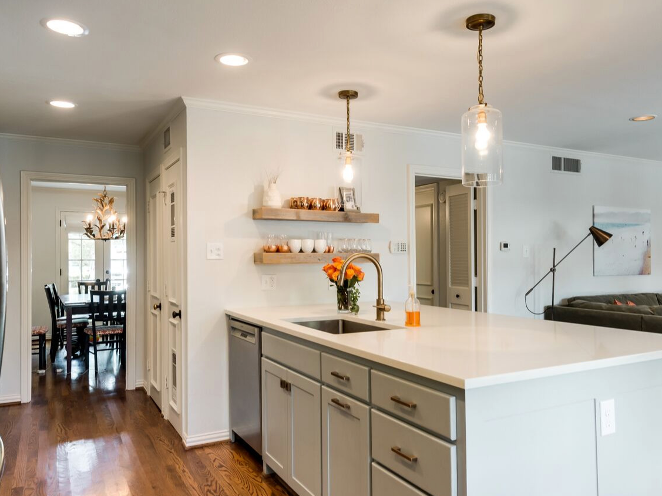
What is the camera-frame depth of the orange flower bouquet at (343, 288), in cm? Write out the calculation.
Edges: (335, 256), (358, 312)
Real size parallel to the image plane ≈ 36.9 cm
Size in the image = √((358 - 335)² + (312 - 256)²) = 61 px
Focal length ≈ 570 px
Depth = focal length · real size / size in the image = 570 · 36.9 / 61 = 344.8 cm
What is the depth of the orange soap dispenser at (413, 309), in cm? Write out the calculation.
Edges: (409, 287), (410, 327)
Real size parallel to the image plane ≈ 19.1 cm
Size in the image = √((410 - 409)² + (327 - 287)²) = 40 px
Depth = focal length · real size / size in the image = 570 · 19.1 / 40 = 272.2 cm
